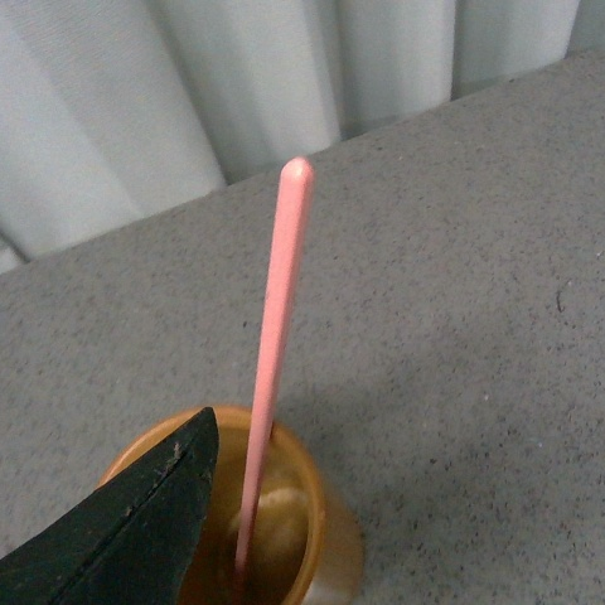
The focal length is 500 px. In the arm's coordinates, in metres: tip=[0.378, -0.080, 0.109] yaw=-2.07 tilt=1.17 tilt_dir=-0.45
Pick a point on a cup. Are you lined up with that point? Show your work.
Cup: pixel (315, 517)
Spot straight below the gripper: (430, 581)
Error right in the picture ≈ -0.034 m
Error up in the picture ≈ 0.001 m
Picture right, in the arm's axes = (cos(yaw), sin(yaw)) = (cos(-2.07), sin(-2.07)) = (-0.479, -0.878)
Picture up, in the arm's axes = (-sin(yaw), cos(yaw)) = (0.878, -0.479)
Move = error right × picture right + error up × picture up = -0.034 × (-0.479, -0.878) + 0.001 × (0.878, -0.479) = (0.017, 0.029) m
Goal = tip + move = (0.378, -0.080) + (0.017, 0.029) = (0.395, -0.051) m
Length of the move = √(0.017² + 0.029²) = 0.034 m
Lined up (within 0.02 m)? 0.034 ≥ 0.02, so no
